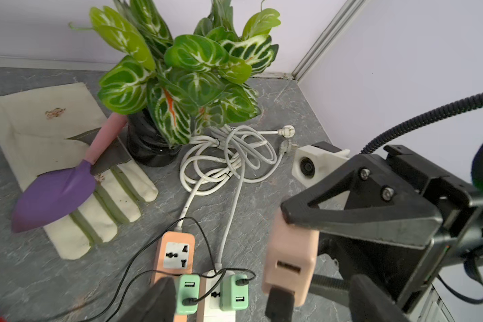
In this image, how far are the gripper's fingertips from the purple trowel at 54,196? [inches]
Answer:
13.6 inches
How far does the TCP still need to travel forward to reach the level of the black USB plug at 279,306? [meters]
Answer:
0.006 meters
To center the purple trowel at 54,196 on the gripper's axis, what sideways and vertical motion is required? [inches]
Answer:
left 10.8 inches; down 3.5 inches
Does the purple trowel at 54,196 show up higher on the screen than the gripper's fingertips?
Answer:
yes
